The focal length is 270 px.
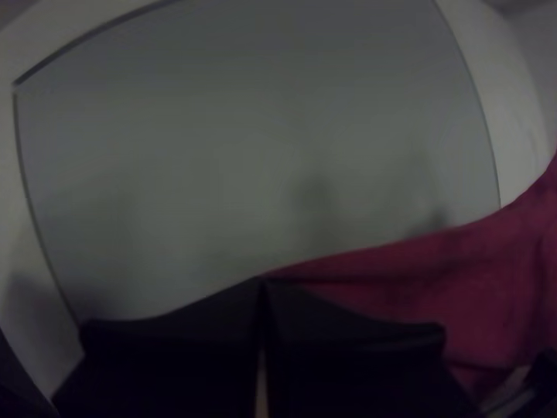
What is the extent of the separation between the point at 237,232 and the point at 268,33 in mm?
643

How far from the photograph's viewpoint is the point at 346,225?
815mm

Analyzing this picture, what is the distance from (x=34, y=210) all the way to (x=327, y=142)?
3.416 ft

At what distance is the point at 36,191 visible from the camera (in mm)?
649

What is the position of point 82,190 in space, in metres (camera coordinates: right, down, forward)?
(-0.622, -0.064, 0.684)

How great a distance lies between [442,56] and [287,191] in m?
0.88

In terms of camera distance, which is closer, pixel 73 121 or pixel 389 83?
pixel 73 121

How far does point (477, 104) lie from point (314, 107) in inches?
31.52

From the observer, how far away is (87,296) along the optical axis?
705 millimetres

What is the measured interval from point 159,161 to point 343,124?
57.0 cm

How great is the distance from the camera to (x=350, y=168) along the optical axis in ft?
2.63

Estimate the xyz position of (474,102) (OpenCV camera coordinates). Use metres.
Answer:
(0.868, -0.466, 0.868)

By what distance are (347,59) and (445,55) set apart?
49.9 cm

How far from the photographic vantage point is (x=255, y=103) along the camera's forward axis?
2.451ft

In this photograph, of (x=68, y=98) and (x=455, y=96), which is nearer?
(x=68, y=98)

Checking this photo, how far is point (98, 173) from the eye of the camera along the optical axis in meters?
0.69

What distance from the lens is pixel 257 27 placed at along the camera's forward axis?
721 millimetres

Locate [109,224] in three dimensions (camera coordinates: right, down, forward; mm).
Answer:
(-520, 47, 706)

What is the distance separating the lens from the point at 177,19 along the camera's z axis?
0.68m

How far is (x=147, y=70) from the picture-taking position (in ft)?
2.25
